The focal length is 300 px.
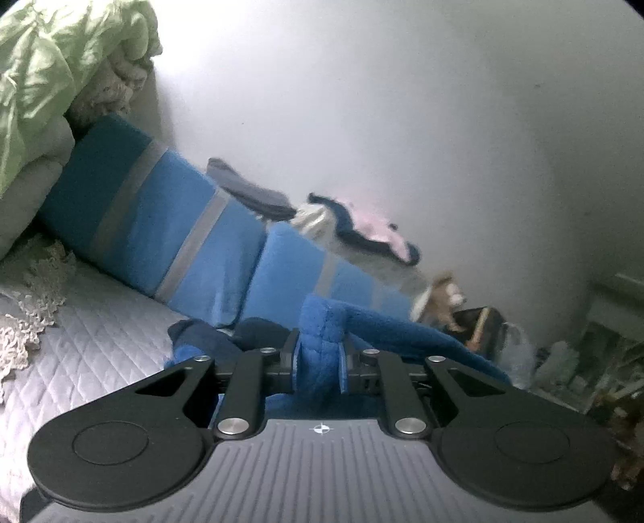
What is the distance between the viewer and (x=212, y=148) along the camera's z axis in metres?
0.935

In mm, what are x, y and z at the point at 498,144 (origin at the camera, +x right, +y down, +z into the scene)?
(965, -684, 1315)

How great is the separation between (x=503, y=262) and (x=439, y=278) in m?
0.590

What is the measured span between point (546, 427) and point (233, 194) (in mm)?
856

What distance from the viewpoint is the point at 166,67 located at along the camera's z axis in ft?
2.544

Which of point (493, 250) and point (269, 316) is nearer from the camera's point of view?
point (269, 316)

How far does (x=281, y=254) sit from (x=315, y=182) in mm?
417

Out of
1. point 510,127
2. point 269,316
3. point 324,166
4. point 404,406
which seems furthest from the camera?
point 510,127

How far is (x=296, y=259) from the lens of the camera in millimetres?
819

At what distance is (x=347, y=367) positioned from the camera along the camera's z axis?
0.335ft

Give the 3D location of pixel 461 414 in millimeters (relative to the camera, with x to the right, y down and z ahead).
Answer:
(34, 35, 61)

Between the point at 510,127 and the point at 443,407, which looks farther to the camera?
the point at 510,127

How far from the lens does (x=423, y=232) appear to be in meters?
1.296

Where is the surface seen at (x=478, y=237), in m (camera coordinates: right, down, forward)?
(0.822, -0.168, 1.413)

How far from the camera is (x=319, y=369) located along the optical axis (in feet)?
0.408

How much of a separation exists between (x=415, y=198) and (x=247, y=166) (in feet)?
2.355

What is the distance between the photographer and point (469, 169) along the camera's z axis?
1299mm

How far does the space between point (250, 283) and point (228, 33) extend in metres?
0.925

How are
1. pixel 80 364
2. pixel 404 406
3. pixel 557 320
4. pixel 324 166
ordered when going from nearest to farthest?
1. pixel 404 406
2. pixel 80 364
3. pixel 324 166
4. pixel 557 320

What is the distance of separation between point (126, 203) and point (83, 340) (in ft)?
1.053

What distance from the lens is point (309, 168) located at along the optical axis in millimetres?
1072

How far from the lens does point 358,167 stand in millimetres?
1134

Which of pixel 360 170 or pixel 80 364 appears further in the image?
pixel 360 170
